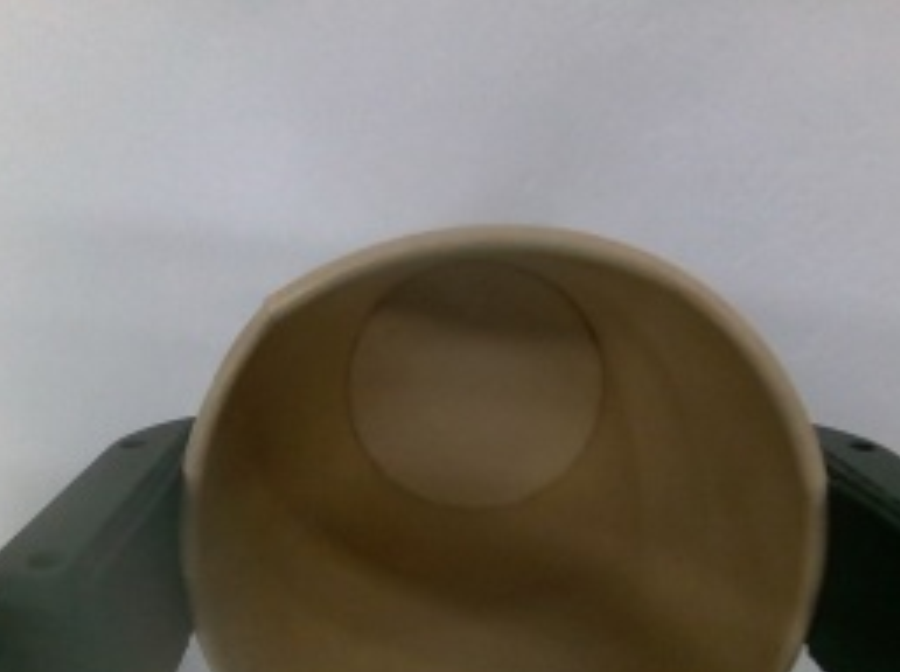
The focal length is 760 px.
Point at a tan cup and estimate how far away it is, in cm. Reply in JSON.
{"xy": [506, 470], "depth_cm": 16.7}
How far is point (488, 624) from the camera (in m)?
0.130
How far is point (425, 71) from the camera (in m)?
0.151
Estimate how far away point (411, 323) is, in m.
0.156
